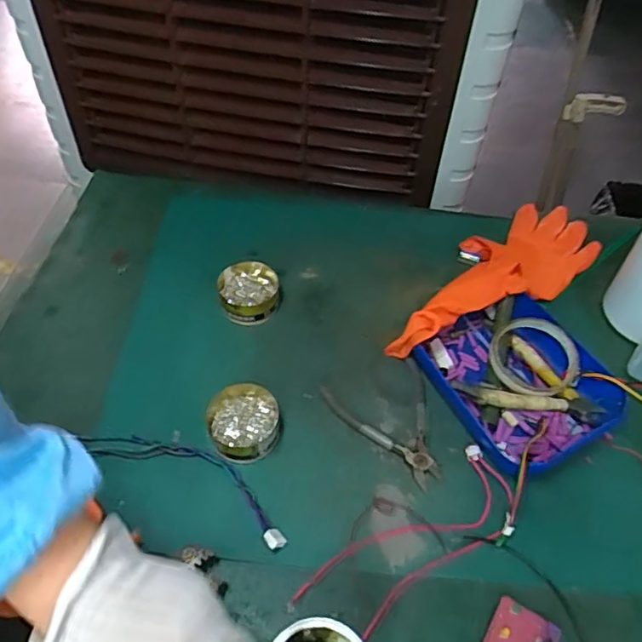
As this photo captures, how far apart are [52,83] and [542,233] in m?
0.78

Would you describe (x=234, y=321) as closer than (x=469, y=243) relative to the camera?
Yes

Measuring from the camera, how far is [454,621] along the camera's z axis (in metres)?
0.45

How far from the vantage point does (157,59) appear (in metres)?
0.85

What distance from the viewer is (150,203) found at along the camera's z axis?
2.443 ft

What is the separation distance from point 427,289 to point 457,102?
324 mm

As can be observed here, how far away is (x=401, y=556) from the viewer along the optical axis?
0.49m

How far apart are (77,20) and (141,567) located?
80.4 cm

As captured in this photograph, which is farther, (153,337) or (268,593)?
(153,337)

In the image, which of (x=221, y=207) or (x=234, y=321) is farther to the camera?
(x=221, y=207)

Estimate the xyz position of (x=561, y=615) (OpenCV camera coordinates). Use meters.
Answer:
(0.191, 0.234, 0.465)

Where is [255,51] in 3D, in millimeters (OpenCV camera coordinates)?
(-92, -378, 820)

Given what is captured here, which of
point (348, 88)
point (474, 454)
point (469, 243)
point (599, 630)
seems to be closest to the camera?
point (599, 630)

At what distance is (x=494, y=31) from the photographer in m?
0.77

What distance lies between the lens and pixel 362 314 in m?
0.65

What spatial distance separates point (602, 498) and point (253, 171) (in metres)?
0.70

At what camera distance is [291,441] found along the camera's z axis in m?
0.55

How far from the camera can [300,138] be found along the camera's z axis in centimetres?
90.4

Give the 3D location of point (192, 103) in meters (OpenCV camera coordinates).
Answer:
(-0.195, -0.331, 0.890)

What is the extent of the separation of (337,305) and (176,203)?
0.843ft

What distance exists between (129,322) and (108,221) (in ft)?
0.52

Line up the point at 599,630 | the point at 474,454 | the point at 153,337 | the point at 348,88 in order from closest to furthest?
the point at 599,630 → the point at 474,454 → the point at 153,337 → the point at 348,88

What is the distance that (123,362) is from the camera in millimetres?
615
